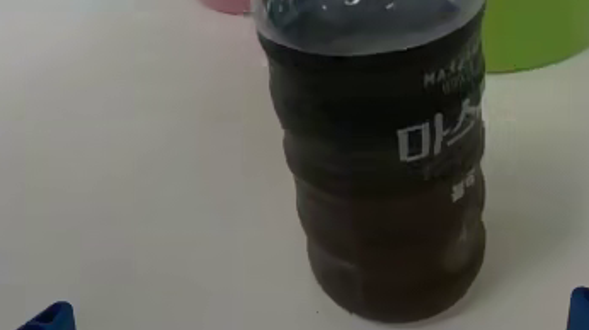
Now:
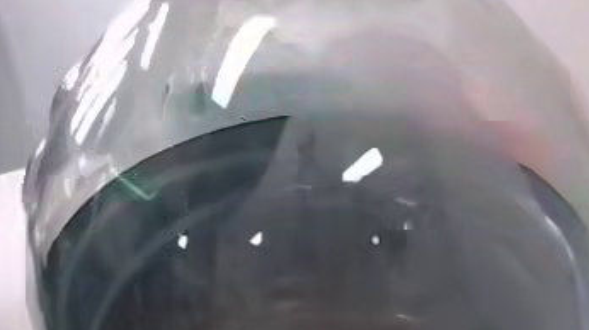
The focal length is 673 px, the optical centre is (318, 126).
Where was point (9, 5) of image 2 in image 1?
out of view
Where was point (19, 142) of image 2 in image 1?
out of view
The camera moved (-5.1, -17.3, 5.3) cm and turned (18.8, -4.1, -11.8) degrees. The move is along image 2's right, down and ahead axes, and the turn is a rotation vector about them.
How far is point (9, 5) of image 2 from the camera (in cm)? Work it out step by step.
Same point in image 1: out of view, so can't triangulate
Depth by eye ≈ 131.0 cm
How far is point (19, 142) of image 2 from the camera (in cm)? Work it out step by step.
Same point in image 1: out of view, so can't triangulate
Depth by eye ≈ 141.0 cm
